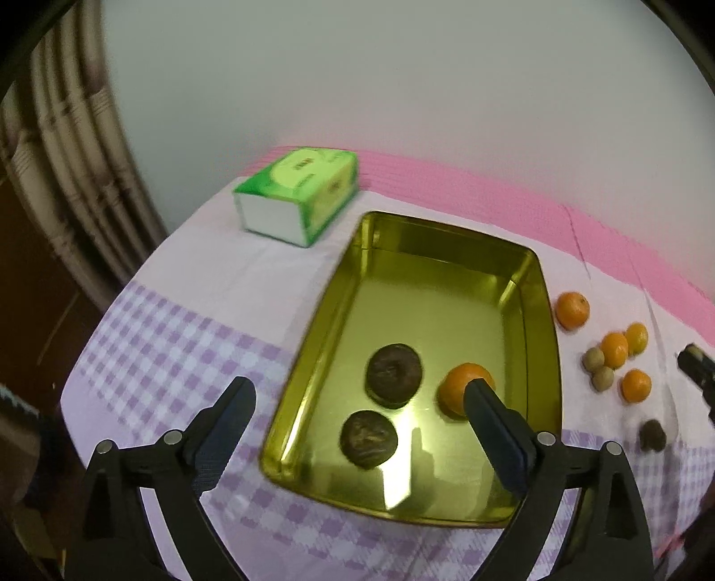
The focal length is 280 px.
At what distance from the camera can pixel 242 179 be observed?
0.393 m

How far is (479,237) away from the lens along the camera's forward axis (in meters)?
0.235

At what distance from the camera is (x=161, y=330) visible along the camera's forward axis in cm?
22.2

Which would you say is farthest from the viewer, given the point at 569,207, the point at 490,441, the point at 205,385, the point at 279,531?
the point at 569,207

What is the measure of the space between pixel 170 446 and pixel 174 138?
2.648 feet

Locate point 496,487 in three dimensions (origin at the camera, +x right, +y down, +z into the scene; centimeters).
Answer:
(9.9, 13.2, 14.5)

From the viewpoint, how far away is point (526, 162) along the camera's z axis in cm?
34.5

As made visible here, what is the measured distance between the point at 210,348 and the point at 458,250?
24.7 centimetres

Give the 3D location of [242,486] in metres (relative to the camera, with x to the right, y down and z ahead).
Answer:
(-0.080, 0.127, 0.147)

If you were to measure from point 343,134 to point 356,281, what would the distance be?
33.5 centimetres

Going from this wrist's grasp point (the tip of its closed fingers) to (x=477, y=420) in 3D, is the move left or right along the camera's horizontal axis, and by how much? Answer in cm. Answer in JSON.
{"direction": "right", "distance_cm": 4.8}

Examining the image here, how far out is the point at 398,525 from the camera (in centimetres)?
13.5

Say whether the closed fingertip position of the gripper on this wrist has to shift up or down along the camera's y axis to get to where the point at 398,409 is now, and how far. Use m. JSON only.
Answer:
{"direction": "down", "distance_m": 0.042}

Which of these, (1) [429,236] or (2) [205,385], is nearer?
(2) [205,385]

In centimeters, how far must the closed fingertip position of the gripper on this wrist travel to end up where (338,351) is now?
8.4

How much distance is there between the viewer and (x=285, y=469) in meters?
0.155

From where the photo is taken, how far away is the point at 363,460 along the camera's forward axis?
14.9 centimetres

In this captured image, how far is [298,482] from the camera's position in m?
0.152

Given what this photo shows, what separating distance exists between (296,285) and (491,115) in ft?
1.256

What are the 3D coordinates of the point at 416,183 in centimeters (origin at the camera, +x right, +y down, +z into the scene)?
(8.6, -17.6, 37.2)

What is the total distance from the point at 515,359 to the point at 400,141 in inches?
15.18

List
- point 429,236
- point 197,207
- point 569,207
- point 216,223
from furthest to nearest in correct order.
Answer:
1. point 197,207
2. point 569,207
3. point 216,223
4. point 429,236

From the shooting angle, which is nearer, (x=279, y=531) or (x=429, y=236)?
(x=279, y=531)

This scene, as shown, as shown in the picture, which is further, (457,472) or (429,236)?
(429,236)

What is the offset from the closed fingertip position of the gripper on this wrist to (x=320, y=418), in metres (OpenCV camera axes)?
(-0.027, 0.047, 0.050)

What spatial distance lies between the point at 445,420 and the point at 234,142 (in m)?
0.650

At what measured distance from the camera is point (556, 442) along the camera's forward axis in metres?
0.061
